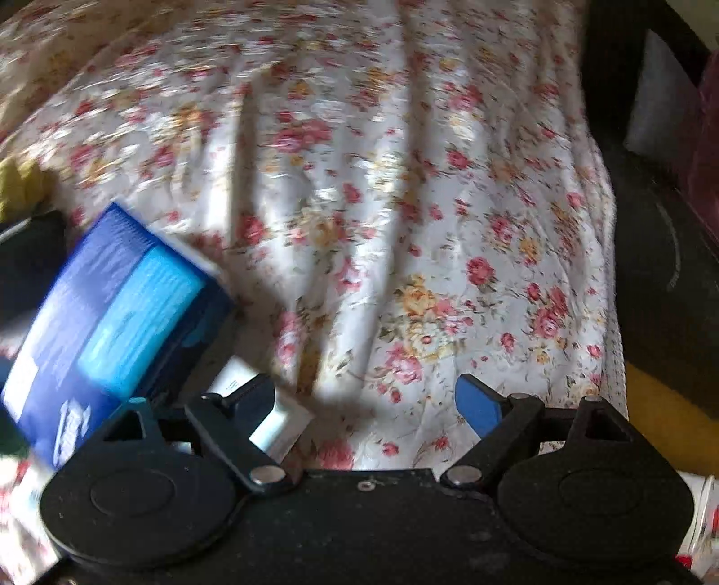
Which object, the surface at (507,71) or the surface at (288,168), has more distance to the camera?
The surface at (507,71)
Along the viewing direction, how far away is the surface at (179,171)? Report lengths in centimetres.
Around 21.5 centimetres
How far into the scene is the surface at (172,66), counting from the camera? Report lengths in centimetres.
Around 24.1 centimetres
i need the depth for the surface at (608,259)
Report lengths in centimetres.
Around 40.4 centimetres
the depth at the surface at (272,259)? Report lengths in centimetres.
Around 21.1 centimetres
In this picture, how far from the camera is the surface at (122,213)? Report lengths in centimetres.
Around 15.2 centimetres
